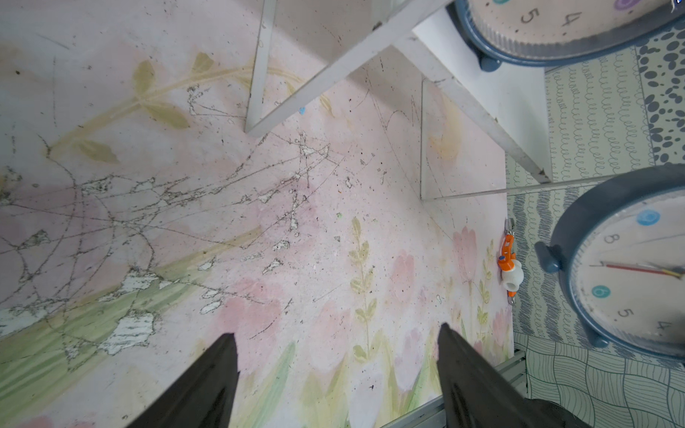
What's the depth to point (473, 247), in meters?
0.519 m.
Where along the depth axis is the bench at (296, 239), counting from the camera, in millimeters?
249 mm.
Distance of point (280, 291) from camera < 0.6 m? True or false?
True.
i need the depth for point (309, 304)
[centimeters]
25.4 cm.
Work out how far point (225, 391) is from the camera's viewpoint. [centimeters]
8.6 cm.
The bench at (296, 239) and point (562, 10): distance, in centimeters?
23.5 cm.
